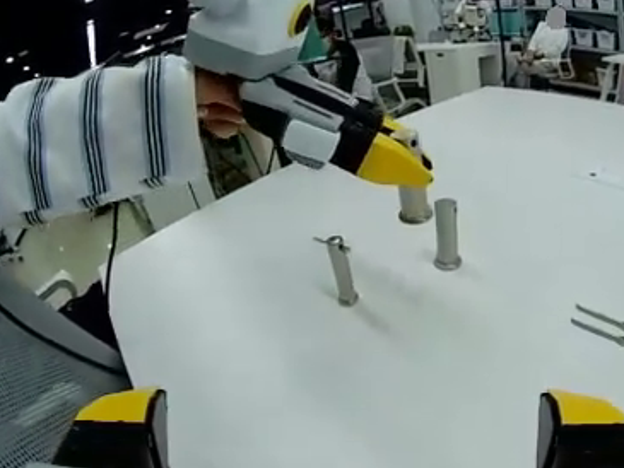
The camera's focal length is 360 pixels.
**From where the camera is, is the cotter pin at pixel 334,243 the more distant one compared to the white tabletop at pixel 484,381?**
yep

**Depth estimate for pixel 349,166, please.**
22.0 centimeters

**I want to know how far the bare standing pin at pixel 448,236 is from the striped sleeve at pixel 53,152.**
31.6 centimeters

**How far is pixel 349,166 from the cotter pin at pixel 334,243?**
8.0 centimeters

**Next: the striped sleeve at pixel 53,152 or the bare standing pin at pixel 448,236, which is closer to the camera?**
the striped sleeve

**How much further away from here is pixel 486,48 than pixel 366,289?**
271.1 centimeters

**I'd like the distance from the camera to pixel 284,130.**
20.7 centimeters

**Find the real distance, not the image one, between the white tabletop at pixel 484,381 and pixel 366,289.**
14.0 centimeters

